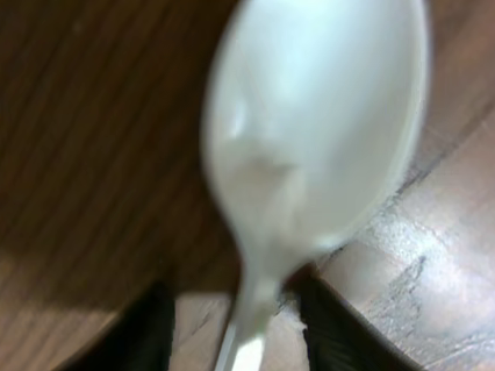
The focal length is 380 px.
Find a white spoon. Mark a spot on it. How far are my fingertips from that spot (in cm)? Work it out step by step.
Where the fingertips would meet: pixel (231, 311), depth: about 9.5 cm
White spoon: pixel (317, 92), depth: about 7.8 cm
Forward = object depth - fingertip depth = 7.8 - 9.5 = -1.7 cm
Right of the fingertips: about 1.8 cm
Down from the fingertips: about -5.1 cm
Distance = sqrt(forward^2 + right^2 + down^2) = sqrt((-1.7)^2 + 1.8^2 + (-5.1)^2) = 5.7 cm
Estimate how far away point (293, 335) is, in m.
0.10
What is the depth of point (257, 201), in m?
0.09
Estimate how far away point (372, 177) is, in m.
0.08
